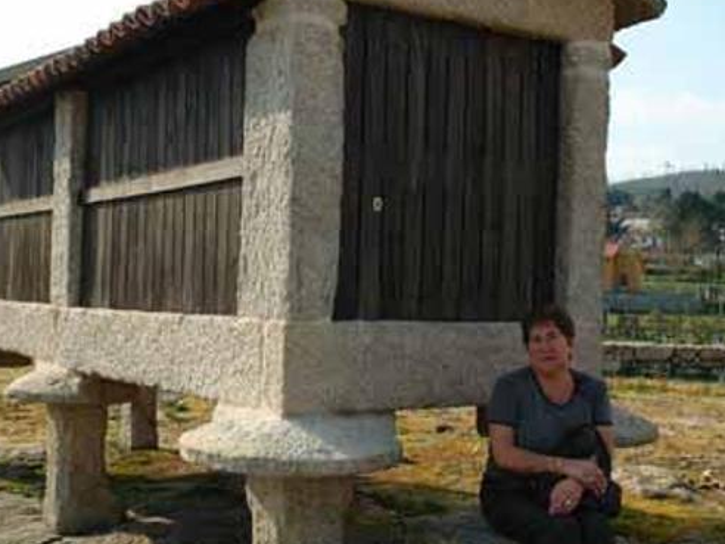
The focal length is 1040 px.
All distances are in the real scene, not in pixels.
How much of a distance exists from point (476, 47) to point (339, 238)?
1.27m

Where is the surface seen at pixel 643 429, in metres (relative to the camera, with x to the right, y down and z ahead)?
(1.47, 0.83, 5.48)

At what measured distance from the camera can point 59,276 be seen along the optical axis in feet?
22.6

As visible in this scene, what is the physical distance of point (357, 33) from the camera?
473 cm

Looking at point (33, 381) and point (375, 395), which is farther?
point (33, 381)

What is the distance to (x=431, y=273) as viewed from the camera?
501 centimetres

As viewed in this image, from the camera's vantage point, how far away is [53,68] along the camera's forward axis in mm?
6346

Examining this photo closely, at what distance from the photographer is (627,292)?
46888 mm

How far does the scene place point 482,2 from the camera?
5049mm

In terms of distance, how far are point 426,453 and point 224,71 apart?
546 cm

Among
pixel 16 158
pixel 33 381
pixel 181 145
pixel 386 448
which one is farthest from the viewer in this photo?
pixel 16 158

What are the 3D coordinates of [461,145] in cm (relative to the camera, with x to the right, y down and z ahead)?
(49, -62, 510)

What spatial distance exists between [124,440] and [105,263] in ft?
13.5

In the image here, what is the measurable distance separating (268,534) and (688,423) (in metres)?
8.84

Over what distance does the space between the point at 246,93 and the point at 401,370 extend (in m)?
1.46

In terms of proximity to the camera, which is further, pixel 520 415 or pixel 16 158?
pixel 16 158

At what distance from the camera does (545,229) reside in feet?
17.9

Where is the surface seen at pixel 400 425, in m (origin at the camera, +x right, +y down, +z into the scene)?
(0.41, 1.69, 11.52)

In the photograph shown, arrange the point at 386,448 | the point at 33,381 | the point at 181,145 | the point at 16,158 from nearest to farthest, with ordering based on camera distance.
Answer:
the point at 386,448
the point at 181,145
the point at 33,381
the point at 16,158

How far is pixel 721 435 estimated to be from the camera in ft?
37.1

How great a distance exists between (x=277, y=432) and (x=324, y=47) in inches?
65.4

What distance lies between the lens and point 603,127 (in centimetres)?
552

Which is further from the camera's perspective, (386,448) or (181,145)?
(181,145)
